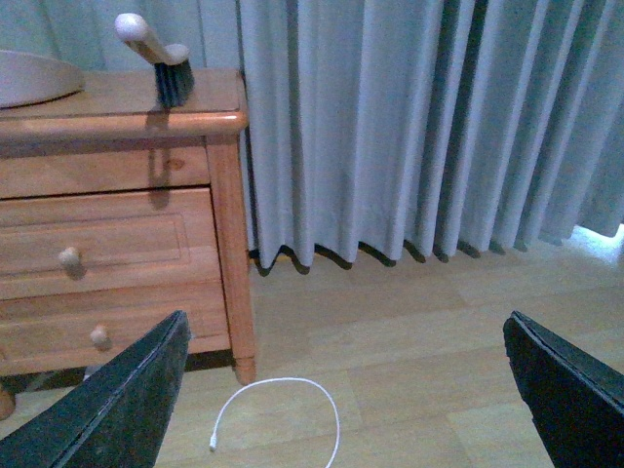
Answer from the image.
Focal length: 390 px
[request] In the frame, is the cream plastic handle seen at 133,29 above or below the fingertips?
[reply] Above
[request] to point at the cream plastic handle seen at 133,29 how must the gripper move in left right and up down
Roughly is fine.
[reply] Left by 19 centimetres, up by 6 centimetres
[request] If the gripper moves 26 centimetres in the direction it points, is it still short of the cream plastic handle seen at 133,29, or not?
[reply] Yes
